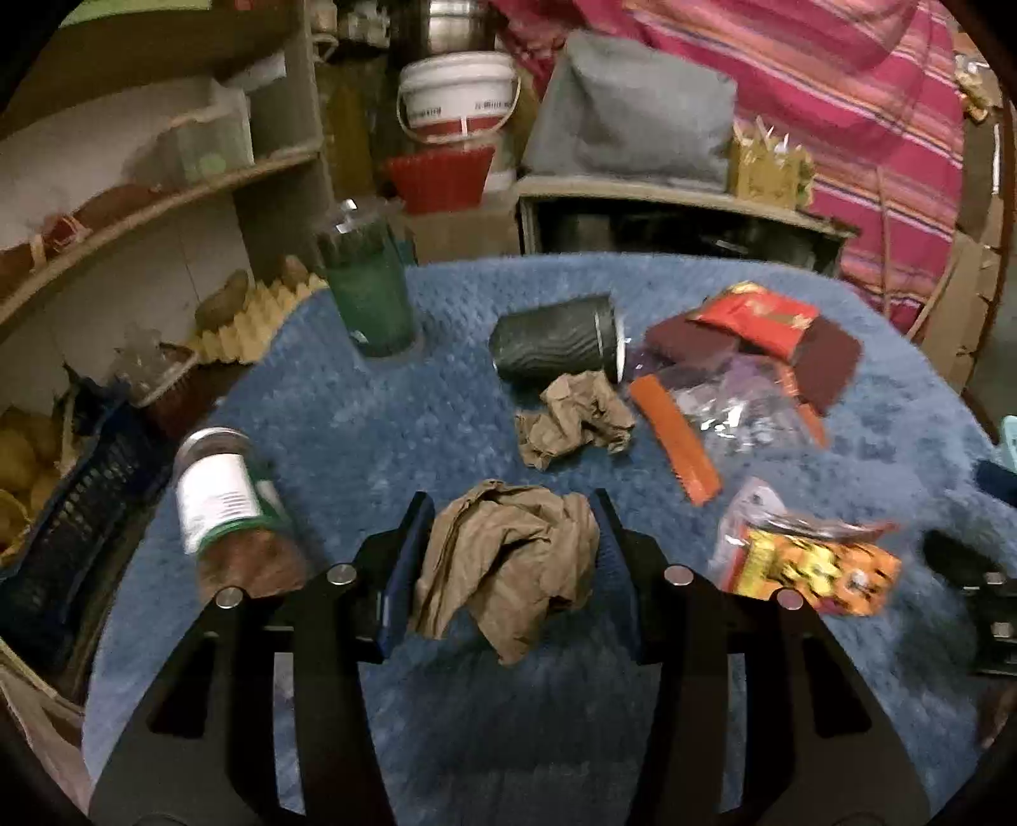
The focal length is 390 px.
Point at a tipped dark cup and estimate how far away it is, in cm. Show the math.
Location: (553, 344)
Edge pixels: (489, 346), (624, 338)
Apparent span = sqrt((624 - 489)^2 + (346 - 338)^2) = 135 px
True span: about 7.8 cm
Depth = focal length * true span / apparent span = 390 * 7.8 / 135 = 22.5 cm
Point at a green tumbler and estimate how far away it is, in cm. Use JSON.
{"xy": [369, 299], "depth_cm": 25.0}
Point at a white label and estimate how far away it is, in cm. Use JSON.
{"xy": [220, 502], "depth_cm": 13.6}
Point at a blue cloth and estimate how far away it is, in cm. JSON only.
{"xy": [395, 433], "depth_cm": 23.8}
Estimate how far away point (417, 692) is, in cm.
11.9
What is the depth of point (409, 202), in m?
0.69
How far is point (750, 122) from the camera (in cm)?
74.4
